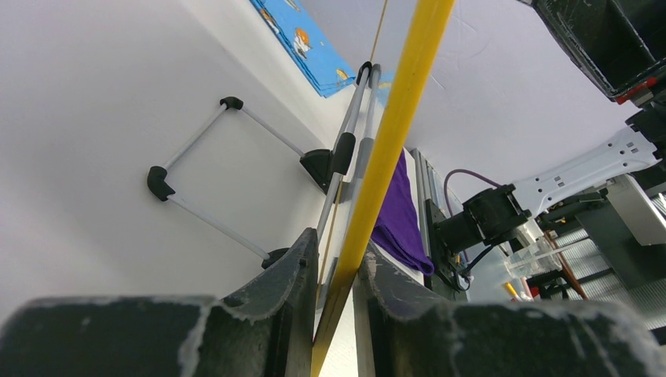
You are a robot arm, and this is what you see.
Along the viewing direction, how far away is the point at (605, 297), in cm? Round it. I'd estimate 356 cm.
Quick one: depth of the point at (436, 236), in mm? That's 597 mm.
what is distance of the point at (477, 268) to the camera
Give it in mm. It's 733 mm away.
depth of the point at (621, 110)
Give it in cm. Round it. Approximately 75 cm.
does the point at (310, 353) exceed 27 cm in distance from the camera no
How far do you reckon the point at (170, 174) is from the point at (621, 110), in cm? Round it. About 92 cm.
